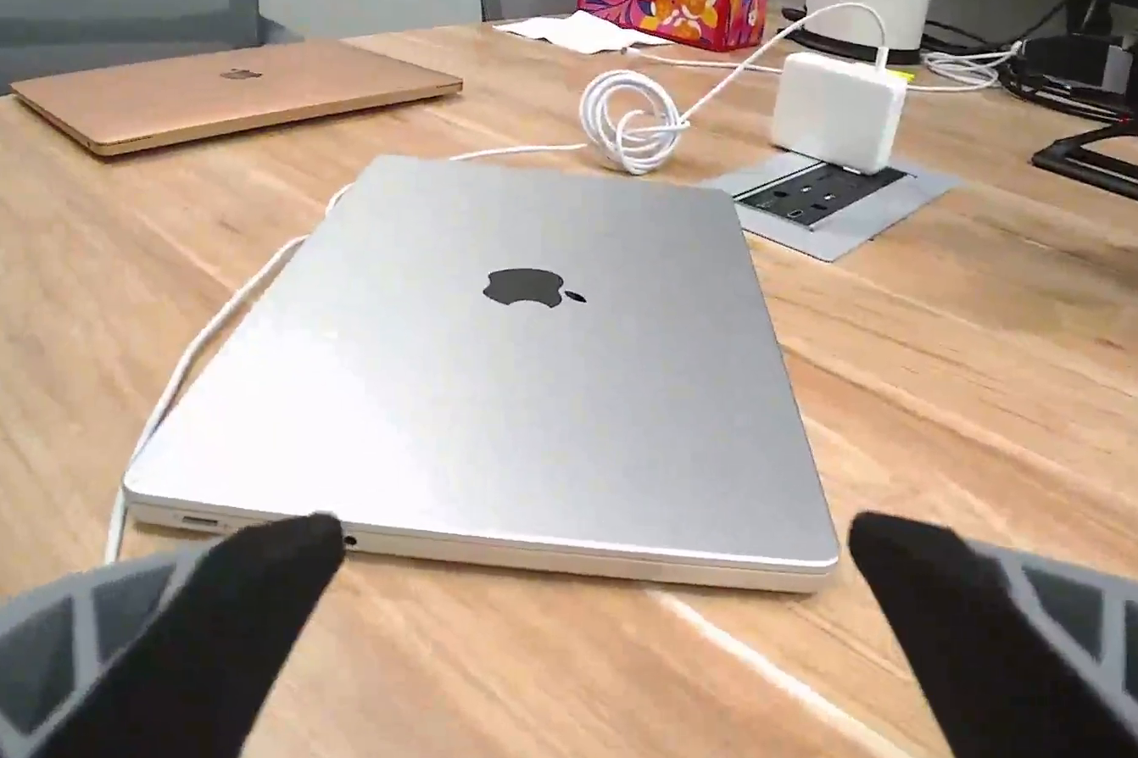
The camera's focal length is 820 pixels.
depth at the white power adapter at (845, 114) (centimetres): 61.8
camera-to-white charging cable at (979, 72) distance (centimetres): 108.3
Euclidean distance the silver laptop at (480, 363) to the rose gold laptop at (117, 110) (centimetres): 40.5
